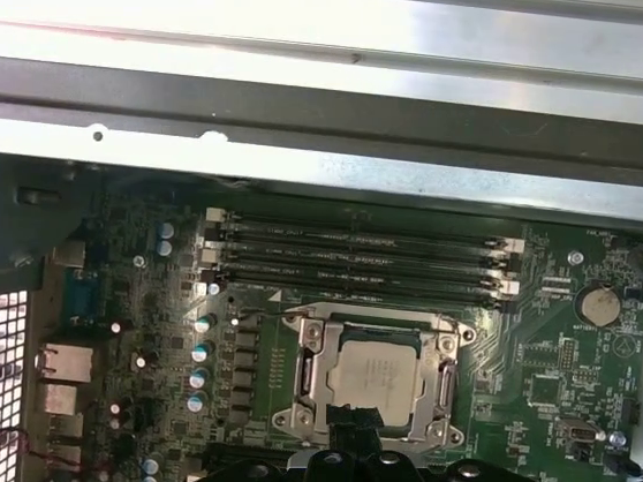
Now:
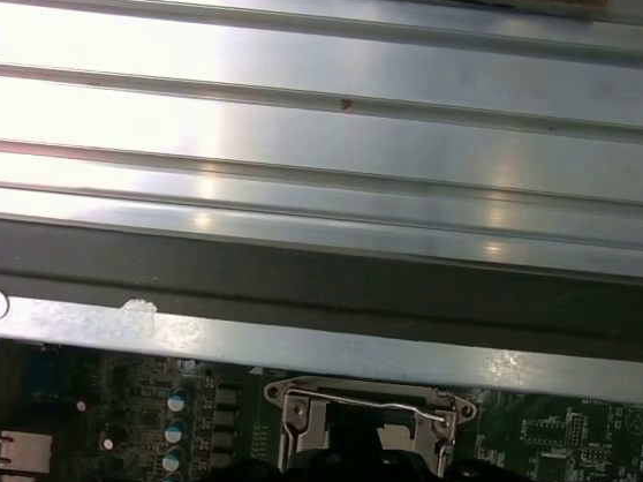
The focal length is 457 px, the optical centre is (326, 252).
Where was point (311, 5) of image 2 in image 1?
out of view
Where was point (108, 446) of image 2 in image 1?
[141, 364]
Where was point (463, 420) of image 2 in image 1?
[465, 343]
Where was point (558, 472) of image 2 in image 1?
[551, 391]
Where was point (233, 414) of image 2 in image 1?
[254, 337]
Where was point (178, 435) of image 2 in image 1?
[203, 355]
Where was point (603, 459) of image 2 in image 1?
[592, 380]
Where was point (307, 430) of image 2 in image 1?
[322, 351]
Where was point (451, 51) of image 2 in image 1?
[453, 7]
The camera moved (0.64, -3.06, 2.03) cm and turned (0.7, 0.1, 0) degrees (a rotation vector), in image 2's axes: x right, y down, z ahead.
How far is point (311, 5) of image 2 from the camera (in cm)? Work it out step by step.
Same point in image 1: out of view, so can't triangulate
Estimated depth ≈ 24.1 cm
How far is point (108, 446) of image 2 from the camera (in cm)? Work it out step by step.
Same point in image 1: (141, 364)
Lens distortion: small
With the camera's turn undone = (141, 364) rotated by (-0.7, -0.1, 0) degrees = (139, 370)
Parallax in y = 370 - 446 = -76 px
Pixels from centre = 370 - 252 = 118 px
Depth = (focal length · move down - pixels from centre · move ahead) / parallax = (457 · (-3.06) - 118 · 2.03) / (-76) = (-1398.42 - 239.54) / (-76) = -1637.96 / (-76) = 21.6 cm
